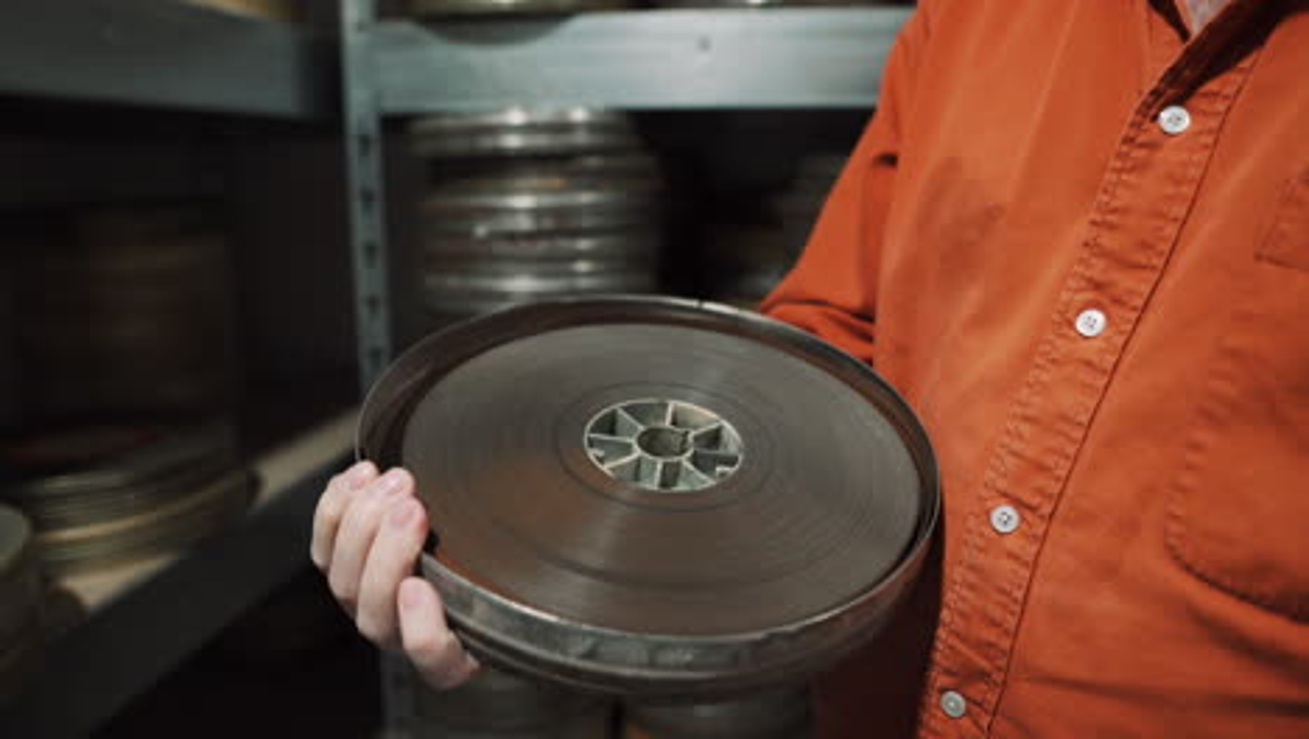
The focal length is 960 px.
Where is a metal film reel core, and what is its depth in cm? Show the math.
Position in the image: (664, 446)
Opposite edges: (585, 435), (742, 454)
Span in the image = sqrt((742 - 585)^2 + (454 - 435)^2) = 158 px
True span: about 7.1 cm
Distance from the camera = focal length * true span / span in the image = 960 * 7.1 / 158 = 43.1 cm
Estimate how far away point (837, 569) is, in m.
0.369
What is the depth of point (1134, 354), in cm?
37.9
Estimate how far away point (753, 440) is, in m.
0.422
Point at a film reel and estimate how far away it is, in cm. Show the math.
Position in the image: (655, 494)
Opposite edges: (359, 438), (924, 544)
Span in the image = sqrt((924 - 359)^2 + (544 - 438)^2) = 575 px
True span: about 23.6 cm
Distance from the camera = focal length * true span / span in the image = 960 * 23.6 / 575 = 39.4 cm
